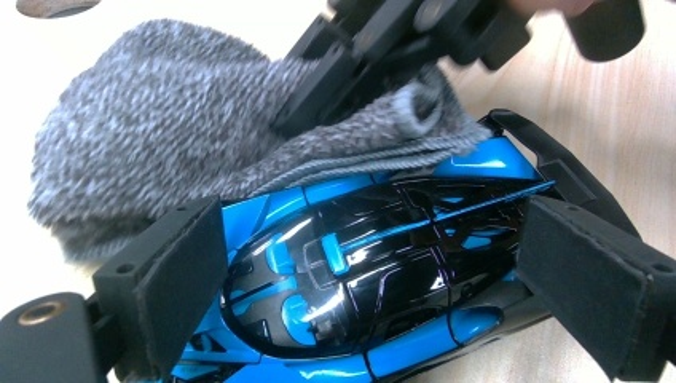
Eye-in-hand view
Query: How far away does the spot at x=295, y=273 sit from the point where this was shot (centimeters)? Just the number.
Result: 9.7
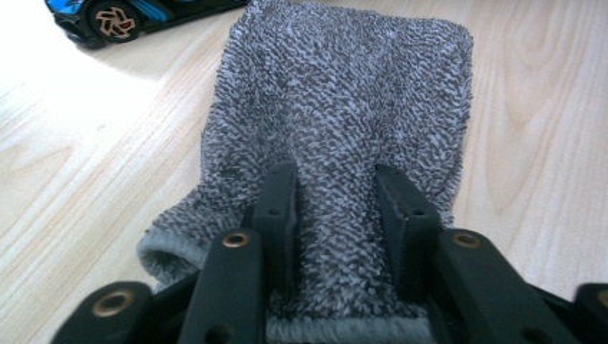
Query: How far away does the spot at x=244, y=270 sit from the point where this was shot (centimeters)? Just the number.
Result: 6.0
